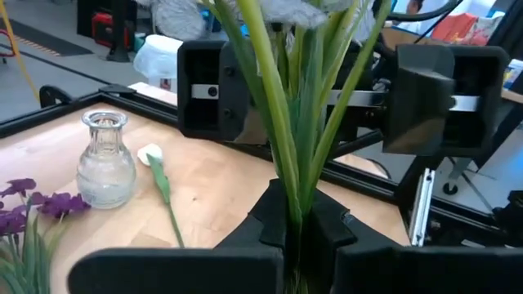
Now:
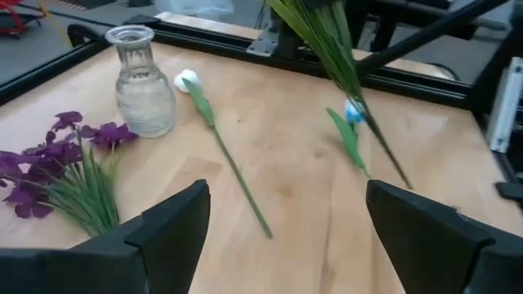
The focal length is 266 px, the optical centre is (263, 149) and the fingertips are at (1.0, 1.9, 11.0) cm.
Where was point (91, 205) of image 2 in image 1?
[22, 284]
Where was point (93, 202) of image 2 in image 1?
[25, 280]
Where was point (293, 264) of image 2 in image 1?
out of view
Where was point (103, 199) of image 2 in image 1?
[37, 278]
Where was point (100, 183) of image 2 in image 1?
[38, 259]
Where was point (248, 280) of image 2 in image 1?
out of view
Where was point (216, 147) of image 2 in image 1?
[168, 225]
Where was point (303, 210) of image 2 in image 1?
out of view
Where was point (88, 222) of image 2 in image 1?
out of view
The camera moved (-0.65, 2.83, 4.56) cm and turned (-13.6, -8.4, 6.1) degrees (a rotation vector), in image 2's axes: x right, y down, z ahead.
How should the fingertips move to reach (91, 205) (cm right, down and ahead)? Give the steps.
In image 1: (22, 284)
Lens distortion: small
Corrected for the turn = (22, 284) rotated by (13.6, 8.4, -6.1) degrees = (111, 221)
Parallax in x = 111 − 91 = 20 px
Pixels from centre = 111 − 263 = -152 px
Depth = (focal length × move right − pixels from centre × move ahead) / parallax = (266 × (-0.65) − (-152) × 4.56) / 20 = (-172.9 − (-693.12)) / 20 = 520.22 / 20 = 26.0 cm
Right of the camera ≈ -17.1 cm
Down from the camera ≈ 5.5 cm
From the fingertips = (right, down, depth) − fingertips = (-17.1, 5.5, 26.0) − (1.0, 1.9, 11.0) = (-18.1, 3.6, 15.0) cm
Is that point where the fingertips would close? no
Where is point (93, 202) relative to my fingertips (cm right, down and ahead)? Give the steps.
In image 1: (25, 280)
Lens distortion: small
Corrected for the turn = (25, 280) rotated by (13.6, 8.4, -6.1) degrees = (112, 218)
Parallax in x = 112 − 93 = 19 px
Pixels from centre = 112 − 263 = -151 px
Depth = (focal length × move right − pixels from centre × move ahead) / parallax = (266 × (-0.65) − (-151) × 4.56) / 19 = (-172.9 − (-688.56)) / 19 = 515.66 / 19 = 27.1 cm
Right of the camera ≈ -17.5 cm
Down from the camera ≈ 5.4 cm
From the fingertips = (right, down, depth) − fingertips = (-17.5, 5.4, 27.1) − (1.0, 1.9, 11.0) = (-18.5, 3.5, 16.1) cm
Is that point where the fingertips would close? no
